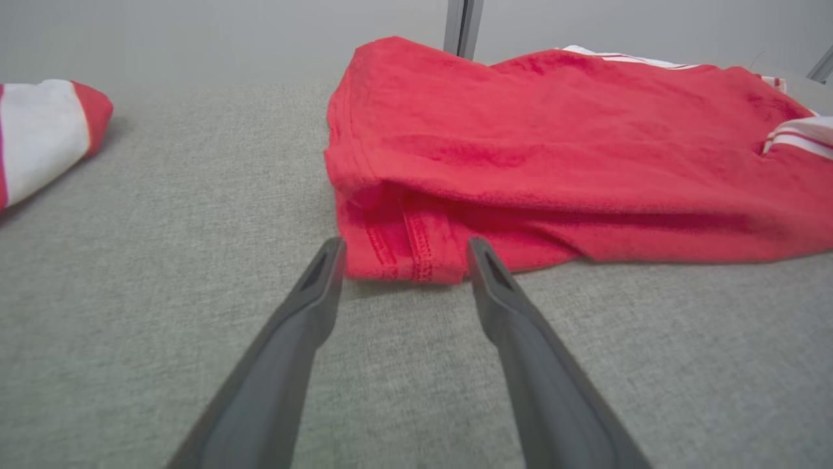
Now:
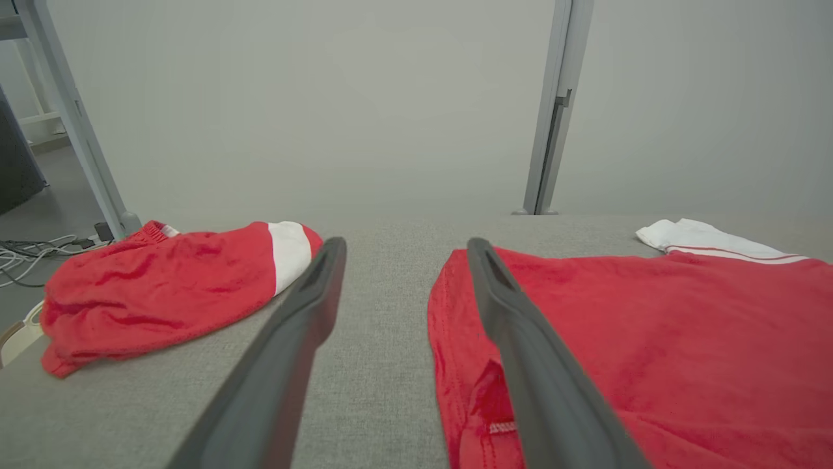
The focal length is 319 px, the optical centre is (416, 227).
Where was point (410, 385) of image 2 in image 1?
[249, 323]
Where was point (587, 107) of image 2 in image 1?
out of view
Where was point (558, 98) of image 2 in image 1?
out of view
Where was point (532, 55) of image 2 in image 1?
out of view
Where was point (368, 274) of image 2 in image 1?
[195, 150]
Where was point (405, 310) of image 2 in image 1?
[252, 198]
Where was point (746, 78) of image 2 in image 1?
out of view
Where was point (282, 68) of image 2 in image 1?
out of view
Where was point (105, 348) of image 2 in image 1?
out of view
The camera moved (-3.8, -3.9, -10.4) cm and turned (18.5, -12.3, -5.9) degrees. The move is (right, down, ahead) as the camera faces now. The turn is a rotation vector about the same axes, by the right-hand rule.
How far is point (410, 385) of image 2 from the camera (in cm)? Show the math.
Same point in image 1: (249, 323)
Lens distortion: small
Without the rotation = (249, 323) rotated by (-18.5, 12.3, 5.9) degrees = (297, 419)
Disparity in x = 297 - 410 = -113 px
Pixels from centre = 297 - 416 = -119 px
Depth = (focal length * move right - pixels from centre * move ahead) / disparity = (319 * (-3.8) - (-119) * (-10.4)) / (-113) = (-1212.2 - 1237.6) / (-113) = -2449.8 / (-113) = 21.7 cm
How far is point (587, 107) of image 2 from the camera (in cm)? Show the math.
Same point in image 1: out of view, so can't triangulate
Estimated depth: about 64.6 cm
